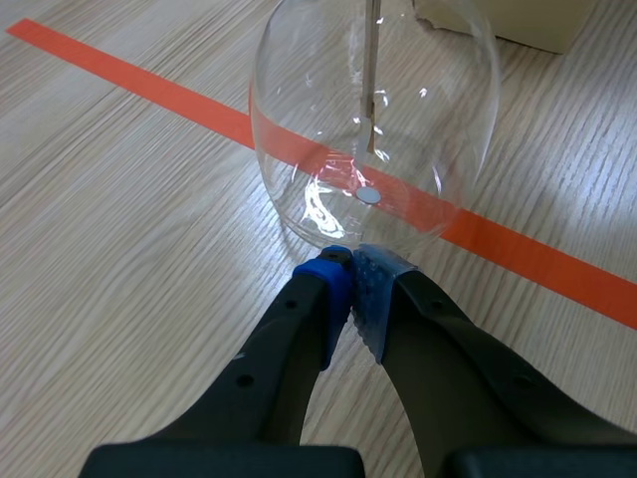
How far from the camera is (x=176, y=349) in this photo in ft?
0.54

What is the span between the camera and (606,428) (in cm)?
6.8

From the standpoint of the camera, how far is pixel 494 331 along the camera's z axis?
6.28 inches

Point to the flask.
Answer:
(372,119)

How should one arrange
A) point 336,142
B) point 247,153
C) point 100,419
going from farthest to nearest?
point 336,142
point 247,153
point 100,419

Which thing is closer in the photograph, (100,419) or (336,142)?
(100,419)

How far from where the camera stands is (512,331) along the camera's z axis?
0.521 ft

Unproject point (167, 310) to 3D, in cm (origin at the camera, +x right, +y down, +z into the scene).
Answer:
(-6.9, 2.8, 17.4)

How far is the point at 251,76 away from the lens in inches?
9.56

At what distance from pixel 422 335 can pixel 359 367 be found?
0.189 ft

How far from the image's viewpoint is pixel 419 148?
206mm

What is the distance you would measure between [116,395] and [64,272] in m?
0.07

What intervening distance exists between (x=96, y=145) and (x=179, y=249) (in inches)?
3.72

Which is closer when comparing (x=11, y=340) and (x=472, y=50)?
(x=11, y=340)

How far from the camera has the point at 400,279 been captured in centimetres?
12.0

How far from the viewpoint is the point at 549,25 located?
22.6 cm

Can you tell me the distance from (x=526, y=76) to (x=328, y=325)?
199 mm

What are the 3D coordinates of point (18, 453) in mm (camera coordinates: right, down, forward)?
(-118, 80, 151)
